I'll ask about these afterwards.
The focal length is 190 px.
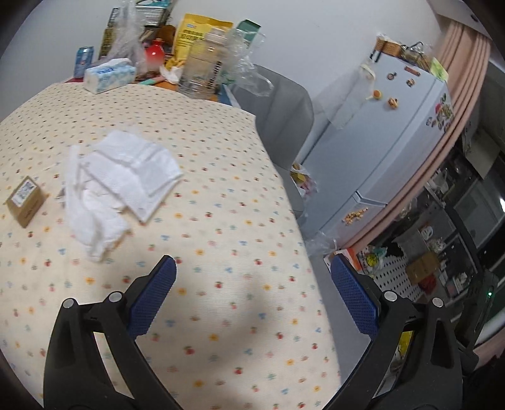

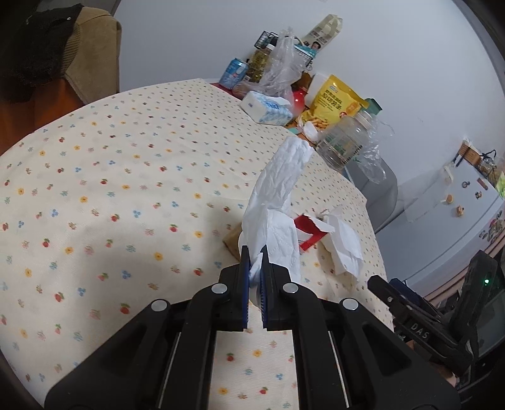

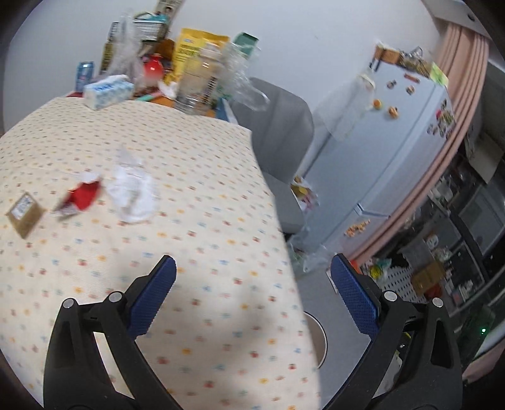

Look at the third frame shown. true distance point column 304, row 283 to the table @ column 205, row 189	1109 millimeters.
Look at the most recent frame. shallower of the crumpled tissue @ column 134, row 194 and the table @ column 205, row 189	The crumpled tissue.
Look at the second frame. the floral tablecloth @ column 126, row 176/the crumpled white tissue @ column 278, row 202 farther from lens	The floral tablecloth.
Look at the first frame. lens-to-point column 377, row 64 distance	785 millimeters.
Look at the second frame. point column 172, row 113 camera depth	296 millimeters.
